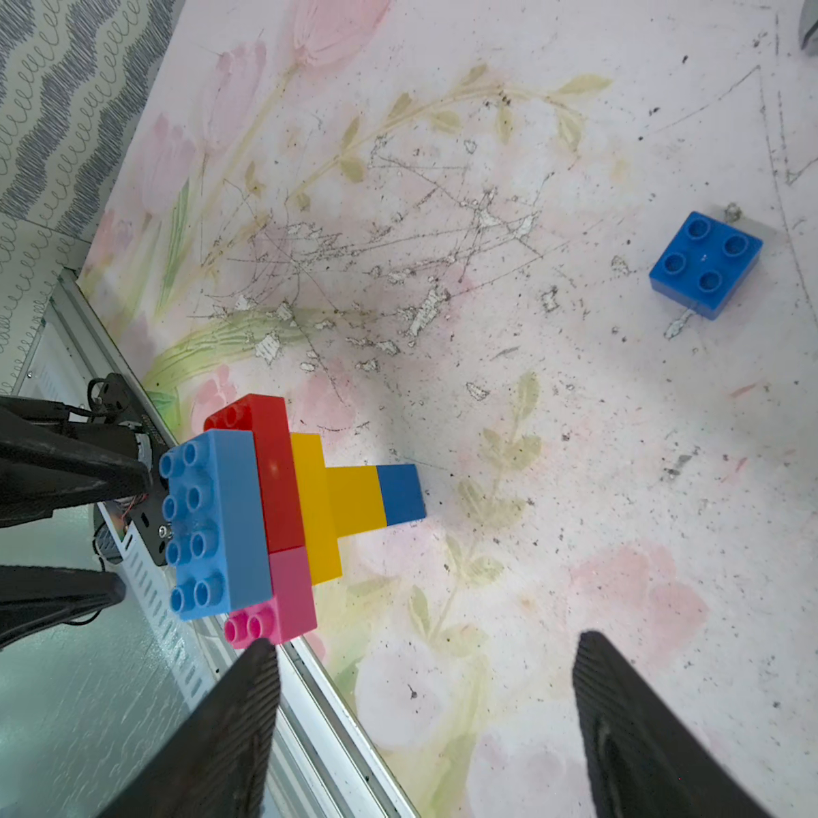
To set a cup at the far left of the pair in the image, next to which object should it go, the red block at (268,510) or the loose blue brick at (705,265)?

The red block

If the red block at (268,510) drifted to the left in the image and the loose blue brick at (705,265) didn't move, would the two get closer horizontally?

No

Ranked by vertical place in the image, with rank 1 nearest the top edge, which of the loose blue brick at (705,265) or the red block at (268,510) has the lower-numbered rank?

The loose blue brick

